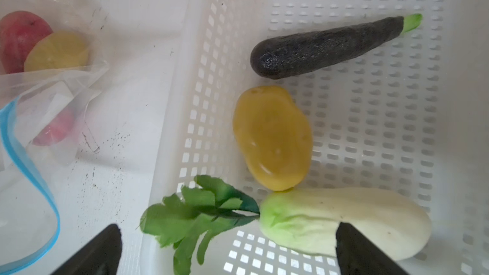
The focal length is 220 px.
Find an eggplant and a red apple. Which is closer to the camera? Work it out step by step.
Eggplant: at (290, 55), depth ≈ 20.5 cm
Red apple: at (21, 27), depth ≈ 29.1 cm
Comparison: 20.5 < 29.1
Closer: eggplant
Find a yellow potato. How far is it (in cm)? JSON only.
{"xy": [62, 51], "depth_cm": 27.8}
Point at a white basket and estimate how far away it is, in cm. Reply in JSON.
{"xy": [417, 113], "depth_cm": 20.7}
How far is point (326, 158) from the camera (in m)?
0.220
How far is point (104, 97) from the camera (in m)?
0.302
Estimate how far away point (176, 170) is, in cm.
15.4
